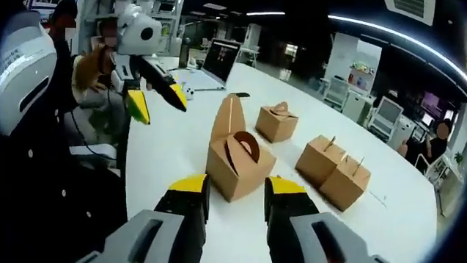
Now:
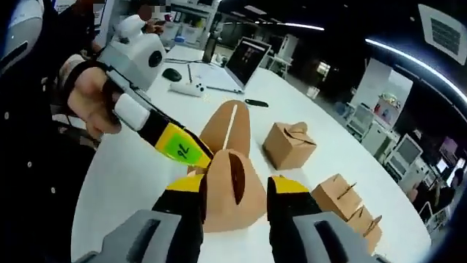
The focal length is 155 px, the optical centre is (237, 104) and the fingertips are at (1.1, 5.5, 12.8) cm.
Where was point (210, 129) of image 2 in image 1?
[218, 120]
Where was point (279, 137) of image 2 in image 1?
[267, 117]
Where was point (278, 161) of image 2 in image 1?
[271, 137]
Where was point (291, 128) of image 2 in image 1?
[275, 108]
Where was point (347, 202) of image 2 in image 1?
[333, 152]
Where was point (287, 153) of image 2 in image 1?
[276, 129]
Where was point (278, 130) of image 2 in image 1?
[266, 112]
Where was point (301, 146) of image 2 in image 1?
[287, 120]
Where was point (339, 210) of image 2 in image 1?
[327, 158]
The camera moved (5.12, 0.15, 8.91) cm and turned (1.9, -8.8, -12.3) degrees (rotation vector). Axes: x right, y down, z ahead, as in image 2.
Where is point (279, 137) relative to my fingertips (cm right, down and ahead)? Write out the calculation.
Match in image 1: (267, 117)
Lens distortion: too large to triangulate
Depth by eye ~ 36.4 cm
Right of the camera ~ 10.4 cm
Down from the camera ~ 8.2 cm
Offset = (right, down, depth) - fingertips = (10.4, 8.2, 36.4) - (1.1, 5.5, 12.8) = (9.3, 2.7, 23.6) cm
Between the fingers? no
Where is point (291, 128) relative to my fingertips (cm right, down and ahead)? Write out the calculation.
Match in image 1: (275, 108)
Lens distortion: small
With the camera's turn undone = (275, 108) rotated by (-1.9, 8.8, 12.3) degrees = (299, 125)
Shift in x = 299 - 291 = 8 px, too small to triangulate
Depth by eye ~ 36.3 cm
Right of the camera ~ 13.4 cm
Down from the camera ~ 6.1 cm
Offset = (right, down, depth) - fingertips = (13.4, 6.1, 36.3) - (1.1, 5.5, 12.8) = (12.3, 0.6, 23.5) cm
Between the fingers? no
